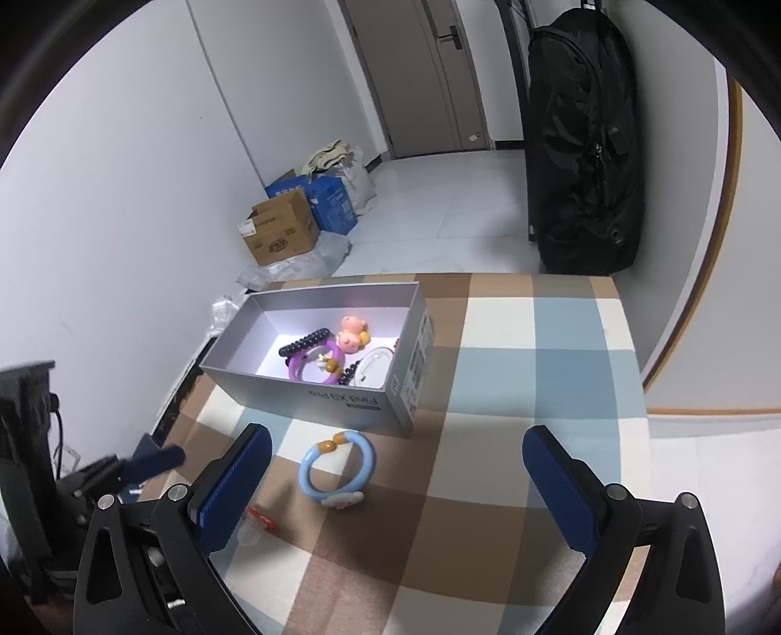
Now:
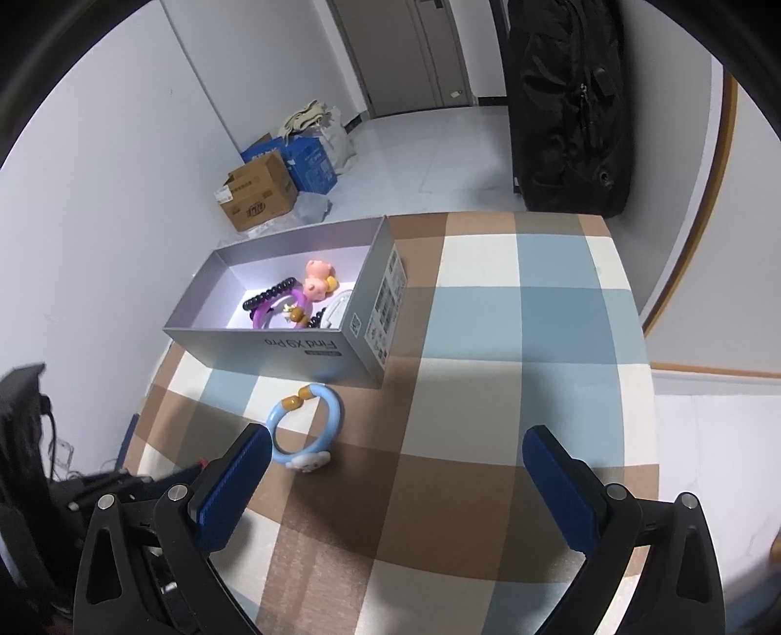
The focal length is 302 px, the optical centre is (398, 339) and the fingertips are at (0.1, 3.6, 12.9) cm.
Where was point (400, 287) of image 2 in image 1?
[429, 346]
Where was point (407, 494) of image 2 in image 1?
[431, 530]
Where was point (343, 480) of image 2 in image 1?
[373, 517]
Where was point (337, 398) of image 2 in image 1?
[370, 445]
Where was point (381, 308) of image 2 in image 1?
[414, 368]
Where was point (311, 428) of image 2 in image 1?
[345, 470]
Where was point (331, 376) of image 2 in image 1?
[364, 425]
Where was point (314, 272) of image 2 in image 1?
[348, 327]
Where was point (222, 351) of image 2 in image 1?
[256, 391]
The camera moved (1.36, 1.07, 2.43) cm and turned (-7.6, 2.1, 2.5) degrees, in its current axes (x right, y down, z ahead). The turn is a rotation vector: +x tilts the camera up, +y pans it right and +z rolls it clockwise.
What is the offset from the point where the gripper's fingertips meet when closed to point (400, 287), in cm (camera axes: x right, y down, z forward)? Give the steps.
Match in image 1: (429, 346)
Lens distortion: small
Corrected for the turn = (429, 346) rotated by (7.6, -2.1, -2.5) degrees = (417, 305)
Parallax in y = 305 - 287 = 18 px
Pixels from centre = 305 - 339 = -34 px
Depth = (focal length × move down - pixels from centre × move ahead) / parallax = (302 × 1.07 - (-34) × 2.43) / 18 = (323.14 - (-82.62)) / 18 = 405.76 / 18 = 22.5 cm
Right of the camera = (x - centre x) × depth / focal length = (400 - 398) × 22.5 / 302 = 0.1 cm
Down from the camera = (y - centre y) × depth / focal length = (287 - 339) × 22.5 / 302 = -3.9 cm
From the fingertips = (right, down, depth) - fingertips = (0.1, -3.9, 22.5) - (0.1, 3.6, 12.9) = (0.0, -7.5, 9.6) cm
Between the fingers? no
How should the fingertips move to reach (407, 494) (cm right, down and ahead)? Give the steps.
Match in image 1: (431, 530)
Lens distortion: too large to triangulate
Depth by eye ≈ 14.4 cm
Right of the camera ≈ 0.5 cm
Down from the camera ≈ 8.1 cm
From the fingertips = (right, down, depth) - fingertips = (0.5, 8.1, 14.4) - (0.1, 3.6, 12.9) = (0.4, 4.5, 1.5) cm
Between the fingers? no
